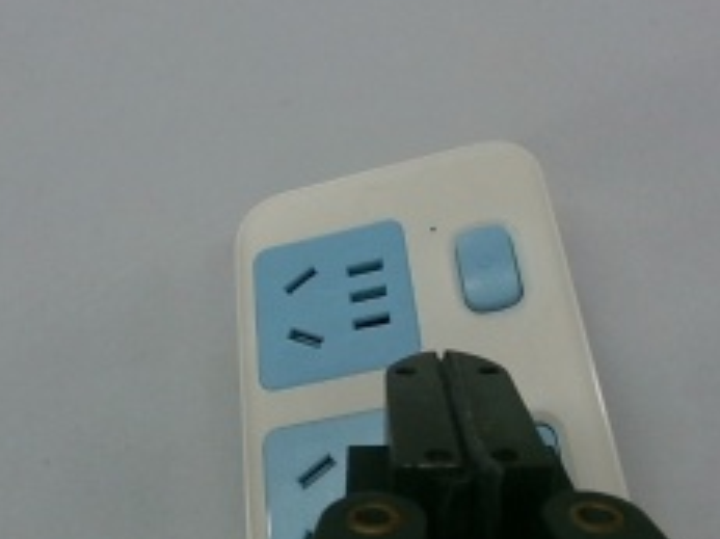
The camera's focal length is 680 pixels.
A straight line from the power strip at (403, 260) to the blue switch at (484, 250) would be 1.7 cm long.
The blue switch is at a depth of 13.5 cm.
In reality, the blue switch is 1.1 cm wide.
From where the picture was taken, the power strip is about 14.0 cm away.
